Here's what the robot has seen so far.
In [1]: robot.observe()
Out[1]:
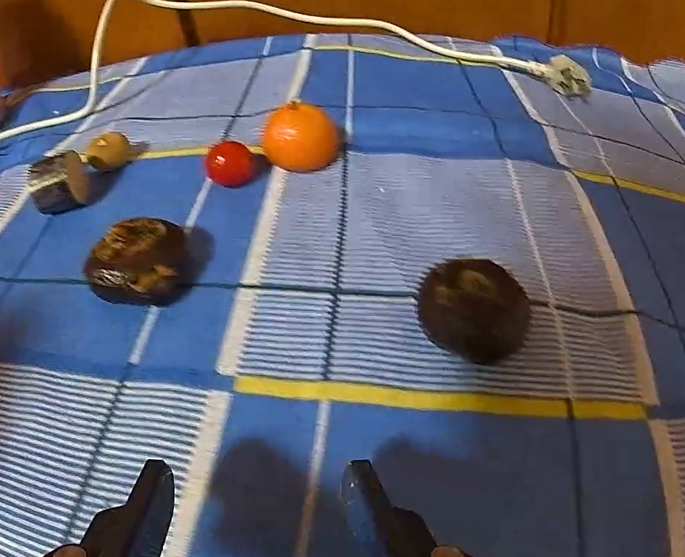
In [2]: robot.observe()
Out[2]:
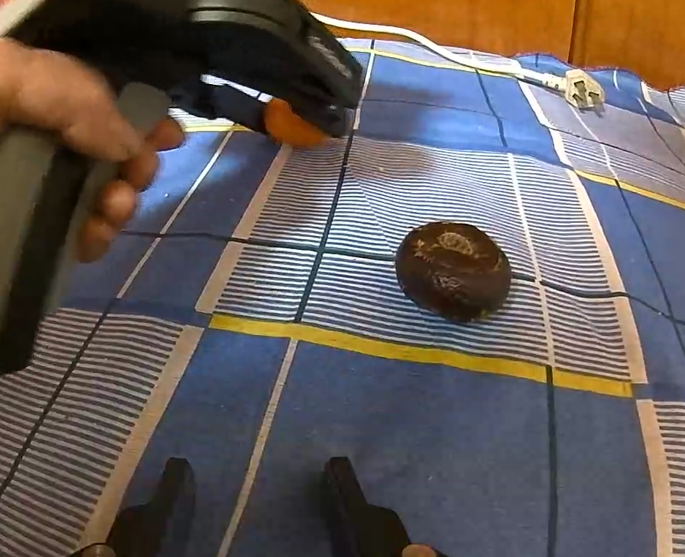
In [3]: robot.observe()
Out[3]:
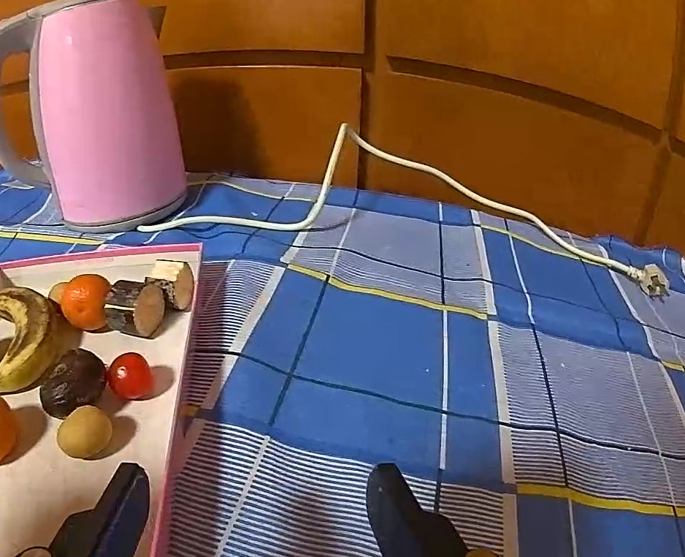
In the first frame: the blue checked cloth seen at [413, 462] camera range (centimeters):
13.5
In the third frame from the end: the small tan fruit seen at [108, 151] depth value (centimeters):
24.4
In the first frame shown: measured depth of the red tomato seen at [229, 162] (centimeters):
22.5
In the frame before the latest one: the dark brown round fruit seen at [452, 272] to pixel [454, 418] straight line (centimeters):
4.9
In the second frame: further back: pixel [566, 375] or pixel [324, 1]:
pixel [324, 1]
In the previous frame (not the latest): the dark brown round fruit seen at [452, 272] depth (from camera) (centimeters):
15.3
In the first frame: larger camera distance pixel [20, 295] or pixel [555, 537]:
pixel [20, 295]
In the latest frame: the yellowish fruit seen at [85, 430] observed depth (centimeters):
18.0
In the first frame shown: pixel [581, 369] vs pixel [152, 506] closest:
pixel [152, 506]
